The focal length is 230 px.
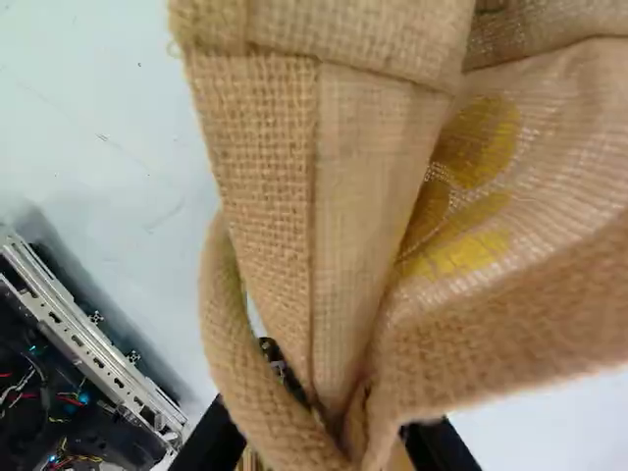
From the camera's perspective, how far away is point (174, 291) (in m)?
0.422

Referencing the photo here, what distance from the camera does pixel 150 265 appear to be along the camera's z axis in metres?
0.405

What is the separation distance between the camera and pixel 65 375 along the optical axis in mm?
370

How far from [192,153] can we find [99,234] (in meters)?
0.227

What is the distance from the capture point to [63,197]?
1.202 ft

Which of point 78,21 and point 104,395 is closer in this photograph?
point 78,21

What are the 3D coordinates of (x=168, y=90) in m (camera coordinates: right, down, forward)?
(-0.201, -0.200, 0.303)

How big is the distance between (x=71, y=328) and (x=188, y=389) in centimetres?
25.5

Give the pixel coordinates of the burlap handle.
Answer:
[221, 334]

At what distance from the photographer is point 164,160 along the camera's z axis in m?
0.337

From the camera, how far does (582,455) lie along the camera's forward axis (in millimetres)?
582

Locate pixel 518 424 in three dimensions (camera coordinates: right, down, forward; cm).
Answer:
(45.5, 41.8, 53.3)

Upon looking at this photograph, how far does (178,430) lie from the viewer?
1.480 ft

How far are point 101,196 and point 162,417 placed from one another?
411 mm

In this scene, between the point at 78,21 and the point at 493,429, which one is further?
the point at 493,429

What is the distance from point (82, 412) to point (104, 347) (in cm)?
11.2

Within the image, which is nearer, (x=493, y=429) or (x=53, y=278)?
(x=53, y=278)

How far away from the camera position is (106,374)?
392 millimetres
